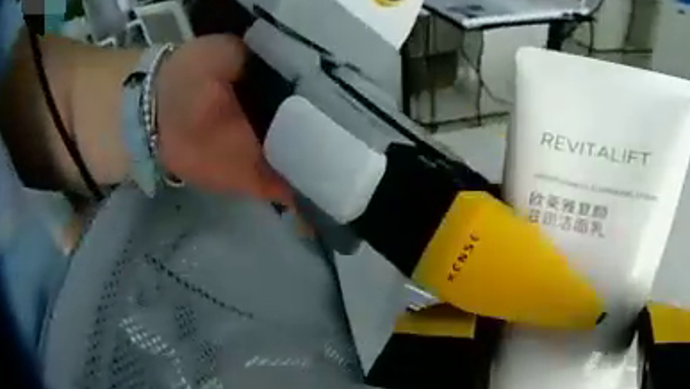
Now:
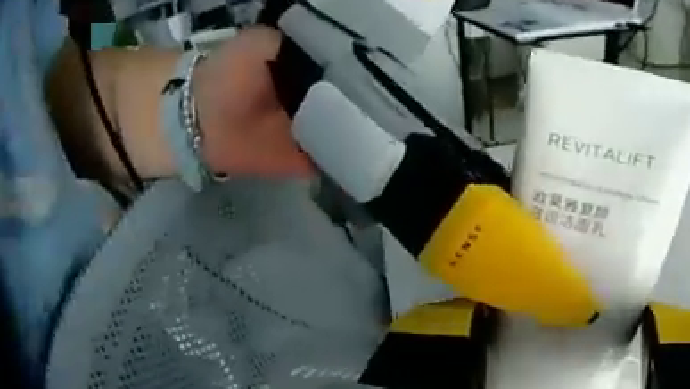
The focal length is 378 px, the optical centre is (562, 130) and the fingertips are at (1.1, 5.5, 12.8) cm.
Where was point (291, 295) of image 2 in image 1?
[249, 298]
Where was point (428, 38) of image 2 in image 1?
[393, 48]
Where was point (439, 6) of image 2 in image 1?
[404, 17]
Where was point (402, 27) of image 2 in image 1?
[367, 39]
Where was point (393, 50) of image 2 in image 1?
[360, 65]
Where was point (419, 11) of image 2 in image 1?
[384, 22]
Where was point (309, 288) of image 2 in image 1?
[266, 290]
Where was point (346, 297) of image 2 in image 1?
[306, 301]
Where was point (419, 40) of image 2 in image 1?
[385, 48]
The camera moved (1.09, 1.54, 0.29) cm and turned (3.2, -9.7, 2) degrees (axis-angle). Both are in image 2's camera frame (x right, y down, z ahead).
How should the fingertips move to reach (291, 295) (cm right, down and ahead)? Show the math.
In image 1: (249, 298)
Lens distortion: too large to triangulate
Depth ≈ 21.5 cm
Right of the camera ≈ -20.9 cm
Down from the camera ≈ 12.7 cm
Offset = (right, down, depth) − fingertips = (-20.9, 12.7, 21.5) − (1.1, 5.5, 12.8) = (-22.0, 7.2, 8.7) cm
If I closed now, would that point be between the fingertips? no
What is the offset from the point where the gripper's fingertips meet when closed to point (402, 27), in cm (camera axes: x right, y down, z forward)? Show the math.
In image 1: (367, 39)
Lens distortion: large, but it has little effect on this depth
With the camera's turn undone = (367, 39) rotated by (-3.2, 9.7, -2) degrees = (441, 72)
Disparity in y = 72 − 27 = 45 px
Pixels from centre = 72 − 130 = -58 px
Depth = (focal length × move down − pixels from centre × move ahead) ÷ disparity = (378 × 1.54 − (-58) × 0.29) ÷ 45 = (582.12 − (-16.82)) ÷ 45 = 598.94 ÷ 45 = 13.3 cm
Right of the camera ≈ -6.2 cm
Down from the camera ≈ -4.0 cm
Offset = (right, down, depth) − fingertips = (-6.2, -4.0, 13.3) − (1.1, 5.5, 12.8) = (-7.3, -9.5, 0.5) cm
If I closed now, would that point be between the fingertips? no
